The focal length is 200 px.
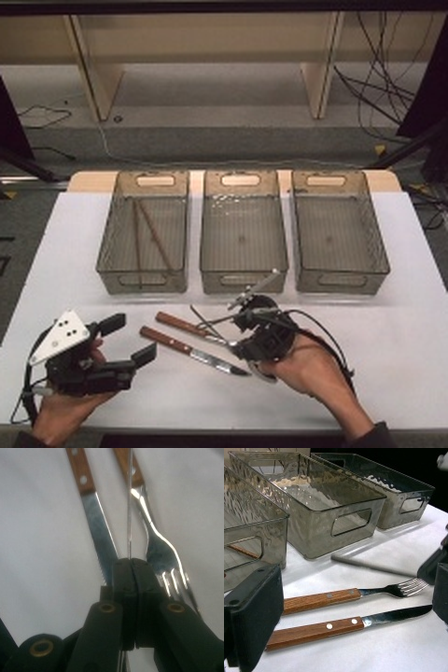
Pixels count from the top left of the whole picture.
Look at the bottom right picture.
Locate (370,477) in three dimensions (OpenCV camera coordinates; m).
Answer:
(0.094, -0.228, 0.554)

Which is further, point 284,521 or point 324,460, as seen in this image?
point 324,460

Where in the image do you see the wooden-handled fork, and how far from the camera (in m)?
(355, 594), 0.236 m

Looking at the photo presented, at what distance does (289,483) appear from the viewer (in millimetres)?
495

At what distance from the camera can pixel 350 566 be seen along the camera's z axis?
0.965 ft

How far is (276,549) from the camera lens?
0.771ft

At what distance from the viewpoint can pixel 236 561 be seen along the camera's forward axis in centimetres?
25.9

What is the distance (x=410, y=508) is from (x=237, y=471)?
338 mm

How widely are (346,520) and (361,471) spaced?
0.288 metres

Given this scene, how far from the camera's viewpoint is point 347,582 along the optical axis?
0.873ft

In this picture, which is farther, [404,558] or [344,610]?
[404,558]

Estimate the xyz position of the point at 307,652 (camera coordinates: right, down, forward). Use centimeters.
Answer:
(-2.6, 8.4, 18.4)

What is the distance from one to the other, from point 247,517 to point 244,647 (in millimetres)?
275

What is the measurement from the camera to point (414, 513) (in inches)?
17.08

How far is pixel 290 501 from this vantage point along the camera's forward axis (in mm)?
264

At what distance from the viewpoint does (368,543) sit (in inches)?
13.85

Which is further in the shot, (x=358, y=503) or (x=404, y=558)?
(x=404, y=558)

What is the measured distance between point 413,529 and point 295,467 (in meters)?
0.311
